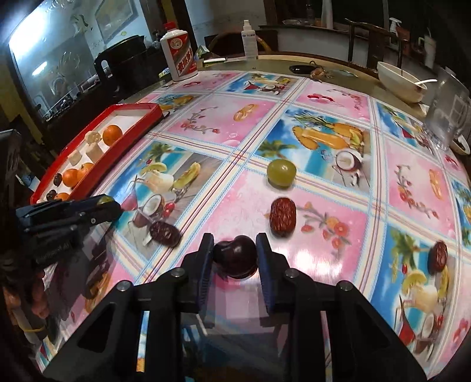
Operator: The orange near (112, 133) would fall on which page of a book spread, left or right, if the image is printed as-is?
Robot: left
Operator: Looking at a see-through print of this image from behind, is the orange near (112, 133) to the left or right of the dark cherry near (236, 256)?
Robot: right
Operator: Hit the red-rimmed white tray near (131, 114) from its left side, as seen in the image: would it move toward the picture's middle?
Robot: yes
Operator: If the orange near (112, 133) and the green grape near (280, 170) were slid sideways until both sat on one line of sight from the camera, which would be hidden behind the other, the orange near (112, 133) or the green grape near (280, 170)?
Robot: the orange
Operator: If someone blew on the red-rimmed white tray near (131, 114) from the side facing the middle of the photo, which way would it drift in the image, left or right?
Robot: left
